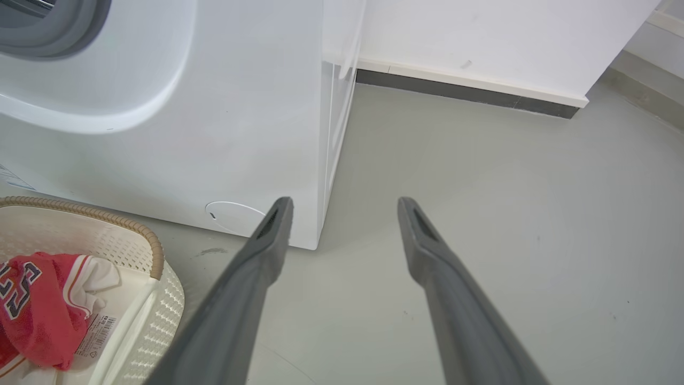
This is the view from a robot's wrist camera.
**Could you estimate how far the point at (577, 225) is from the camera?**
Looking through the camera, the point at (577, 225) is about 0.544 meters away.

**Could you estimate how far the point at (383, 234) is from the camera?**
Looking through the camera, the point at (383, 234) is about 0.506 meters away.

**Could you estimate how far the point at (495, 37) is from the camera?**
Looking through the camera, the point at (495, 37) is about 0.671 meters away.

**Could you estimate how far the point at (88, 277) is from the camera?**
Looking through the camera, the point at (88, 277) is about 0.374 meters away.

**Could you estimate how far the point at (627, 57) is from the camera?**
Looking through the camera, the point at (627, 57) is about 0.981 meters away.

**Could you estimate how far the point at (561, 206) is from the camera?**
Looking through the camera, the point at (561, 206) is about 0.574 meters away.

